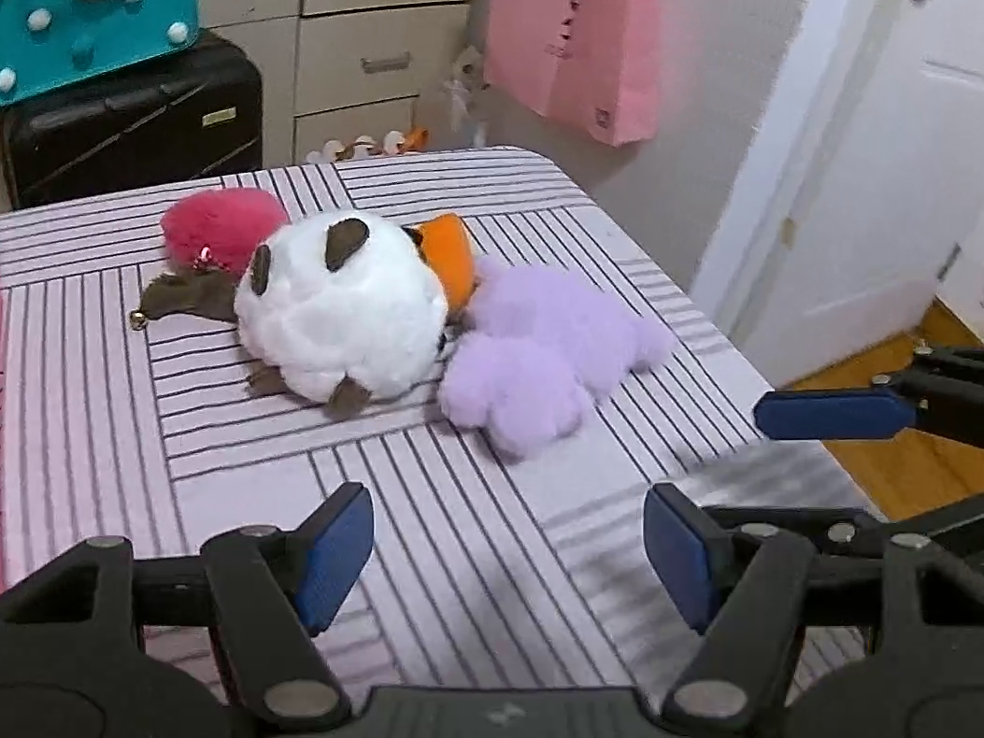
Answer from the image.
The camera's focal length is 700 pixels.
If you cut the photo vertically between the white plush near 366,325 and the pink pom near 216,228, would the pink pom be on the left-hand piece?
yes
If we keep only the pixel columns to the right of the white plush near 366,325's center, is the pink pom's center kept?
no
